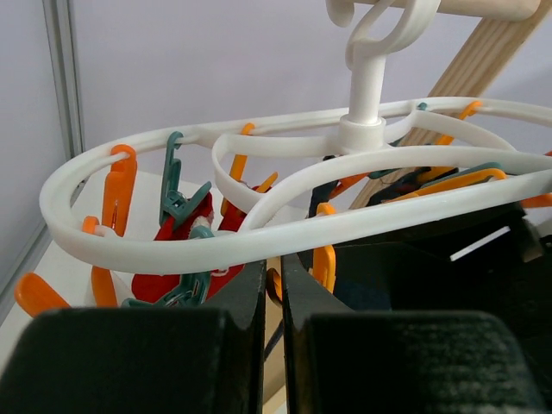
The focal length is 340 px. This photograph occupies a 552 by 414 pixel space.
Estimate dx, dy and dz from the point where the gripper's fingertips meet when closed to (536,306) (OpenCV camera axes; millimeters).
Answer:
(120, 27, 3)

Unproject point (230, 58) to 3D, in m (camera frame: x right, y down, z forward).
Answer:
(-0.085, -0.268, 0.594)

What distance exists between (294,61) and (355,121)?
0.474m

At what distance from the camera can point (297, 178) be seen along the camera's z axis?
0.489 ft

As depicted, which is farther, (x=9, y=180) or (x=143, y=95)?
(x=143, y=95)

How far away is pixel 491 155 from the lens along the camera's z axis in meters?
0.163

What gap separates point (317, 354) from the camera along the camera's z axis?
1.33 inches

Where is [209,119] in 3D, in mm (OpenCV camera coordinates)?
(-141, -183, 682)

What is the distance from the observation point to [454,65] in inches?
14.42

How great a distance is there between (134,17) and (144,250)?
0.571 metres

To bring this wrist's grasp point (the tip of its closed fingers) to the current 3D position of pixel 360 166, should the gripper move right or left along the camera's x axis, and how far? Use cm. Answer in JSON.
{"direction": "right", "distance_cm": 4.2}

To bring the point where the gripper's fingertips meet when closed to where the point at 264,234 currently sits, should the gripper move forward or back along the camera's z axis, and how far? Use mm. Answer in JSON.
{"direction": "back", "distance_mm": 28}

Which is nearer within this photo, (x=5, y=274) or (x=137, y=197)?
(x=5, y=274)

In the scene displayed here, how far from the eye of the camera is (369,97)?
170 mm

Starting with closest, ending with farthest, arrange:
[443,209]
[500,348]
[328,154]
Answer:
1. [500,348]
2. [443,209]
3. [328,154]

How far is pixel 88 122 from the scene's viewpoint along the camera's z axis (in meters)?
0.680

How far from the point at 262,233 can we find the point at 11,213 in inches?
23.13

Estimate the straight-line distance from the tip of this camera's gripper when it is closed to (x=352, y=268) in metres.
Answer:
0.068

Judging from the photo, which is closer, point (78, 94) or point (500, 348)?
point (500, 348)

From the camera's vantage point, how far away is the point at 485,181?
0.508 ft

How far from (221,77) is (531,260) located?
57.5 centimetres

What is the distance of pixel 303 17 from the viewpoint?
547 mm

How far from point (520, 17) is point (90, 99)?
677 millimetres

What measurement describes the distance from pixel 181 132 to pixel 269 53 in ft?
1.448

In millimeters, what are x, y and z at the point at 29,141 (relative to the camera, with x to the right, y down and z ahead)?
(-409, -112, 548)

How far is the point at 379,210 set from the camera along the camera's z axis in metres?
0.130

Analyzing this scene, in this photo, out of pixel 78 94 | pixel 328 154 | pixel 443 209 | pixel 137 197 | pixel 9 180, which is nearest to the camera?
pixel 443 209
